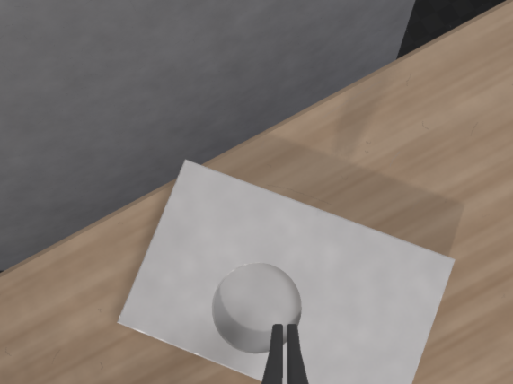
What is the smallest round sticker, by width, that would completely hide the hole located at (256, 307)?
around 0.03 metres
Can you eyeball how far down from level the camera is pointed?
around 77 degrees
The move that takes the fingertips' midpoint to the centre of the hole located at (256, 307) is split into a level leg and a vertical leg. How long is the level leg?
around 0.01 metres
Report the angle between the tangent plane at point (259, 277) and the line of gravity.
around 90 degrees
